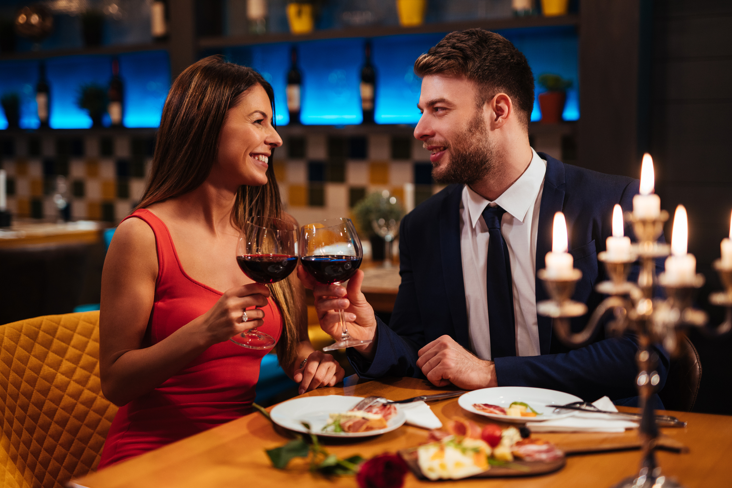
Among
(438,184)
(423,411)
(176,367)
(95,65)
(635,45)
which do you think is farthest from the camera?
(95,65)

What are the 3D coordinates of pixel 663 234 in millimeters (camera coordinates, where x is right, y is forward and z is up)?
(1238, 2668, 39)

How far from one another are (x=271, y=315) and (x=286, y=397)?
166 centimetres

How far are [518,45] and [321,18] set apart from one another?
3.74 ft

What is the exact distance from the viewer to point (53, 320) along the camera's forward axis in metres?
1.48

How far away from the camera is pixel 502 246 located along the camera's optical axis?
156 cm

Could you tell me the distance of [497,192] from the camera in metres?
1.71

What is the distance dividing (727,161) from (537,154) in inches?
62.5

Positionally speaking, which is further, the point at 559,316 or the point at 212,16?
the point at 212,16

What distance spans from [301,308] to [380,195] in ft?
4.55

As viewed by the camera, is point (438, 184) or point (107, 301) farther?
point (438, 184)

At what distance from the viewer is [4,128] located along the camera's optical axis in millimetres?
4715

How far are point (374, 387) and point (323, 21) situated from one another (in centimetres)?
285

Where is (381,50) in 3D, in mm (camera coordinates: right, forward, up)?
(86, 3590, 1085)

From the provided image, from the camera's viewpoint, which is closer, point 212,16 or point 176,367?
point 176,367

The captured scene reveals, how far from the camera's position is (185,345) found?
1.28m

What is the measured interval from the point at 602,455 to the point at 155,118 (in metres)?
3.98

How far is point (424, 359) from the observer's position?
1321mm

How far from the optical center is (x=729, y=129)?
2.83 m

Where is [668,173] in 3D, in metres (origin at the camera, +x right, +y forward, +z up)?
(1.39, 2.94, 0.32)

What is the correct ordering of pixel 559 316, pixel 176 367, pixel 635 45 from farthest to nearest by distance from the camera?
pixel 635 45, pixel 176 367, pixel 559 316

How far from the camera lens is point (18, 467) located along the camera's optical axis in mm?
1338

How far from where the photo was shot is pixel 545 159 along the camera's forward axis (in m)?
1.74
